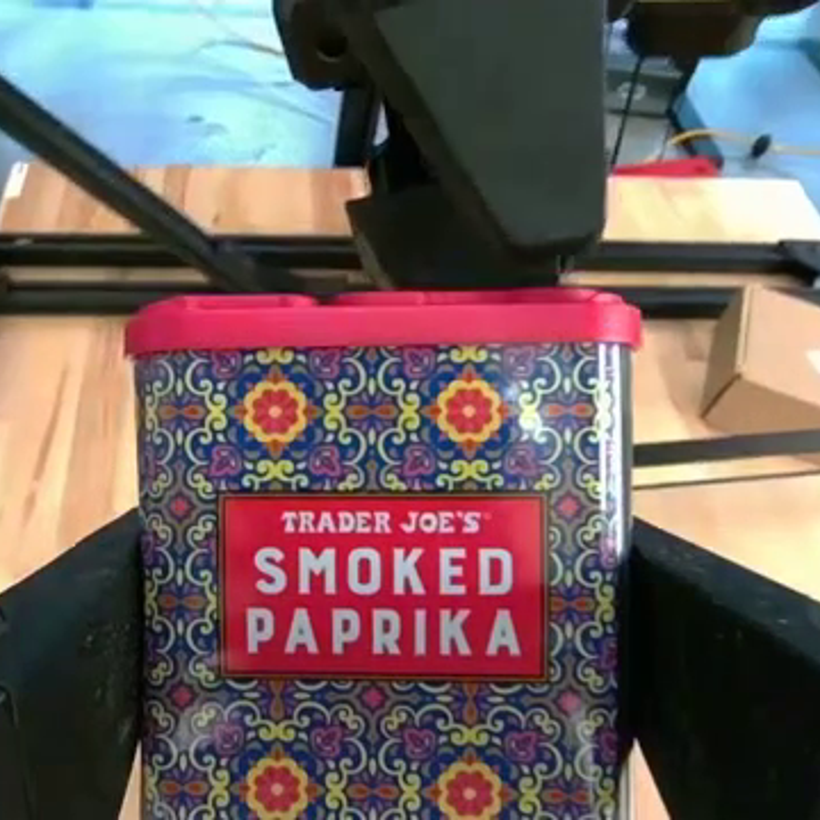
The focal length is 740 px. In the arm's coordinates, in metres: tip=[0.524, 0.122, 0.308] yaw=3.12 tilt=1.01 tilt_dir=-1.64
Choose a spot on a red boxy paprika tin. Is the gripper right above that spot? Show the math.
Red boxy paprika tin: at (381, 431)
Spot straight below the gripper: (377, 539)
Error right in the image ~ -0.004 m
Error up in the image ~ -0.002 m
Image right, in the arm's axes = (cos(yaw), sin(yaw)) = (cos(3.12), sin(3.12)) = (-1.000, 0.022)
Image up, in the arm's axes = (-sin(yaw), cos(yaw)) = (-0.022, -1.000)
Move = error right * image right + error up * image up = -0.004 * (-1.000, 0.022) + (-0.002) * (-0.022, -1.000) = (0.004, 0.002) m
Goal = tip + move = (0.524, 0.122) + (0.004, 0.002) = (0.528, 0.124) m
Distance to move = sqrt(0.004**2 + 0.002**2) = 0.004 m
Lined up (within 0.02 m)? 0.004 < 0.02, so yes
